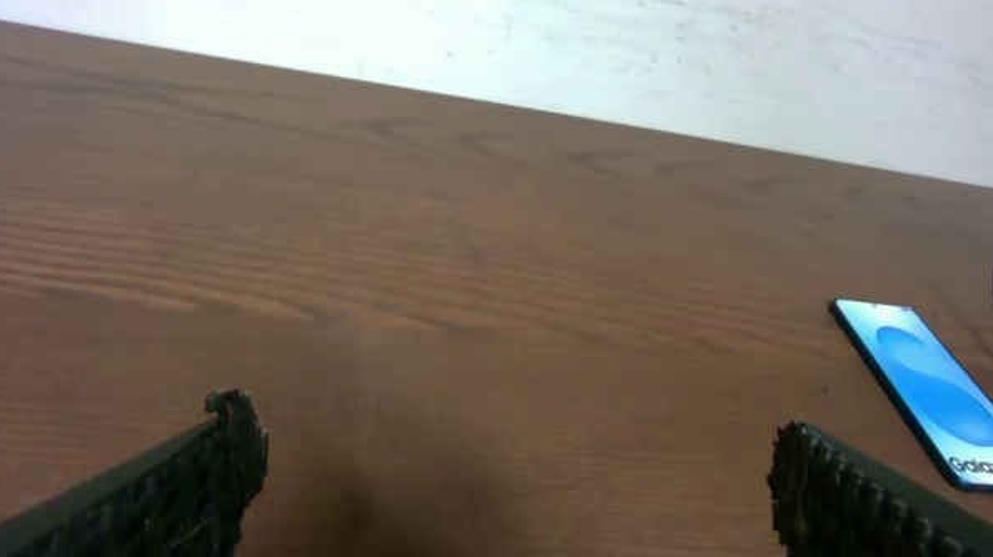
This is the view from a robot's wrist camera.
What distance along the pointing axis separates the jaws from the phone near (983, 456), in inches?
6.7 inches
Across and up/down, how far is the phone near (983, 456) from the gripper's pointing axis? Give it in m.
0.285 metres to the right / 0.181 metres down
